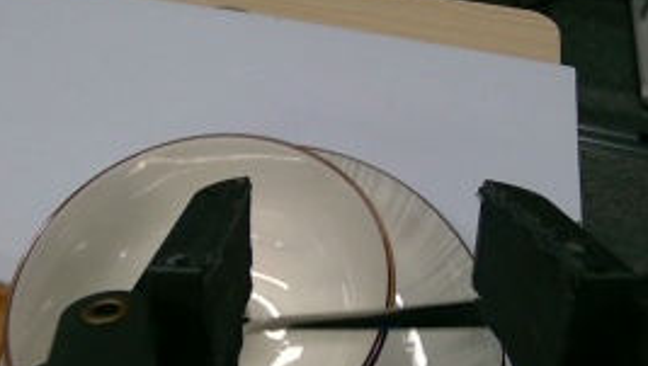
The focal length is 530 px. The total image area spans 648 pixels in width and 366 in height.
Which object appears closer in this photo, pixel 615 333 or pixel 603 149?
pixel 615 333

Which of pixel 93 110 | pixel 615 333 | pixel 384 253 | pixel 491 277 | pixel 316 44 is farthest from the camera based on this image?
pixel 316 44

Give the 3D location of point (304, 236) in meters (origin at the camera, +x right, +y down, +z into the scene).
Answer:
(-0.007, 0.019, 0.190)

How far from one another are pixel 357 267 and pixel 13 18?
33.1 centimetres

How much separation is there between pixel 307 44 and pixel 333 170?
18.2cm

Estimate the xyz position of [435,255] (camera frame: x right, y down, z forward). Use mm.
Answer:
(46, 30, 220)

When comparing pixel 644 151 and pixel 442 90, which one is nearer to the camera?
pixel 442 90

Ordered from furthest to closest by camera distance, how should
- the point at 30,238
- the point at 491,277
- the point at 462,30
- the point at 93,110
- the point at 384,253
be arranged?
1. the point at 462,30
2. the point at 93,110
3. the point at 30,238
4. the point at 384,253
5. the point at 491,277

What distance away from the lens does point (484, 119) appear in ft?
0.995

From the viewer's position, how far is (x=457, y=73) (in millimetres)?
329

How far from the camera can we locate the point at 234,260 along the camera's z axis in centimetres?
8.6

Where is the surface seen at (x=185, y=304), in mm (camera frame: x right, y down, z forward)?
(-19, 17, 72)

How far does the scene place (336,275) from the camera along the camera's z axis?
7.06 inches

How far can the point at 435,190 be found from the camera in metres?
0.269

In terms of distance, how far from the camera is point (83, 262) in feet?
0.569

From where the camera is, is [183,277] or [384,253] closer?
[183,277]

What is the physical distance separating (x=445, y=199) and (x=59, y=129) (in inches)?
8.51

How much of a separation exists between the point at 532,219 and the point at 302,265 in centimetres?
11.1

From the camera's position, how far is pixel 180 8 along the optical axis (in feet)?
1.217

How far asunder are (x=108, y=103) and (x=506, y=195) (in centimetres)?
27.3

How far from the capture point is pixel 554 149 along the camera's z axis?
0.290 m

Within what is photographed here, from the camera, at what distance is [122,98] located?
1.021 feet

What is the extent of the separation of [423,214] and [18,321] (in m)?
0.153
